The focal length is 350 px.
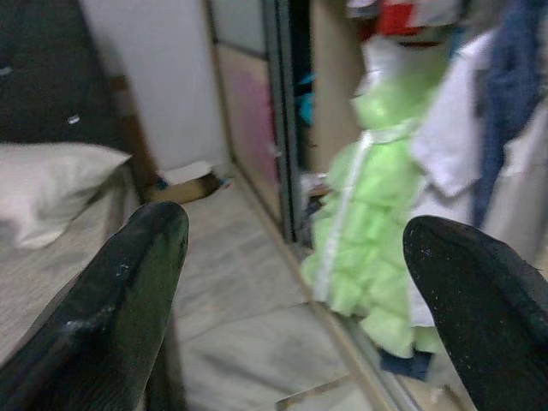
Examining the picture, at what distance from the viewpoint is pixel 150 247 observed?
73 millimetres

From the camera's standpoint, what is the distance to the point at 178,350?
104.1cm

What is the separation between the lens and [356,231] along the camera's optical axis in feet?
2.590

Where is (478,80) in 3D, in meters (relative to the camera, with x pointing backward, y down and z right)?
(-0.452, -0.164, 0.265)

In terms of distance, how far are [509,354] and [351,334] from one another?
0.958m

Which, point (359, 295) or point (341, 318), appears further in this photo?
point (341, 318)

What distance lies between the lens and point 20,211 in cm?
86.2

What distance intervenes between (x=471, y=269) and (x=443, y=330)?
2.2 centimetres

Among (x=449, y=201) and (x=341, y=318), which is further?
(x=341, y=318)

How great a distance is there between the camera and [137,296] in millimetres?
66

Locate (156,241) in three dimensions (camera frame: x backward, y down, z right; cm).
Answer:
(-7.6, 0.8, -2.6)

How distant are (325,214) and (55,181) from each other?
2.324 ft

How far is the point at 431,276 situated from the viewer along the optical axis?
0.291ft

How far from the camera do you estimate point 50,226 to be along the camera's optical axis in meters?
0.889

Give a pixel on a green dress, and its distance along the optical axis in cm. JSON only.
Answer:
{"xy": [368, 258], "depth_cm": 80.4}

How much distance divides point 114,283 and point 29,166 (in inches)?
42.09

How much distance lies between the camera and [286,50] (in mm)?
929
